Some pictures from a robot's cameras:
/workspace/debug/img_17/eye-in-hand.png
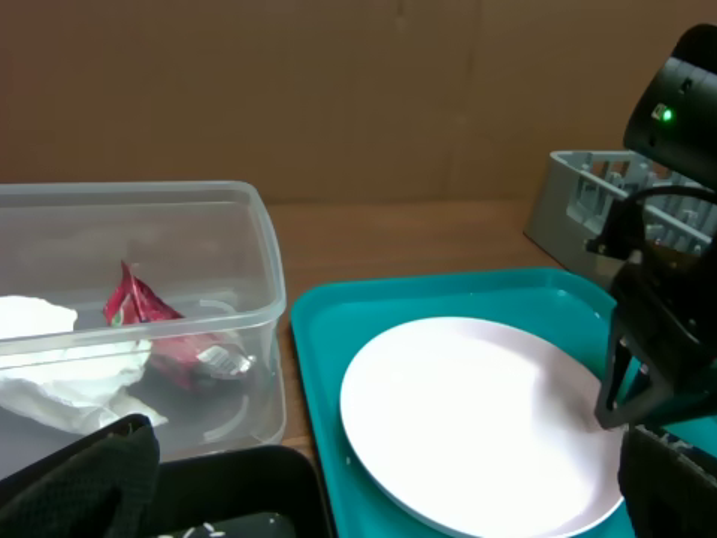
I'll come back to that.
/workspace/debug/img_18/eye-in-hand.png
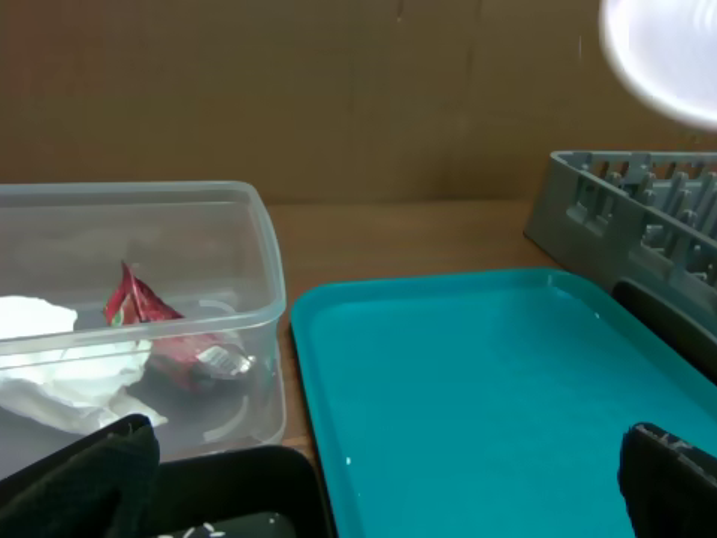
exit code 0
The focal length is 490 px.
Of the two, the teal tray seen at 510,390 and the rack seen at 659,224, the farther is the rack.
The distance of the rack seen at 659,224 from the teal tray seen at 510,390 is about 219 millimeters.
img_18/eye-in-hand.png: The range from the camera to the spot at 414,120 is 607 millimeters.
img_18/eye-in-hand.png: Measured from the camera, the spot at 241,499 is 252 millimeters away.
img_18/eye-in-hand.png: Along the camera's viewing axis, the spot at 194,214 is 383 millimeters out.
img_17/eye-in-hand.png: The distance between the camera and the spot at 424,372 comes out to 353 millimeters.
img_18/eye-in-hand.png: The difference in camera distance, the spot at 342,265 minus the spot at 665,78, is 198 millimeters.
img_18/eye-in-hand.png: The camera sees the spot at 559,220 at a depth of 543 millimeters.
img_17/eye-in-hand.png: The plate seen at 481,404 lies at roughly 331 millimeters from the camera.
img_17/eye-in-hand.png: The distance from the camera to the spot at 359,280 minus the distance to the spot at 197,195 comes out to 99 millimeters.
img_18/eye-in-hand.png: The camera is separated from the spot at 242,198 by 377 millimeters.
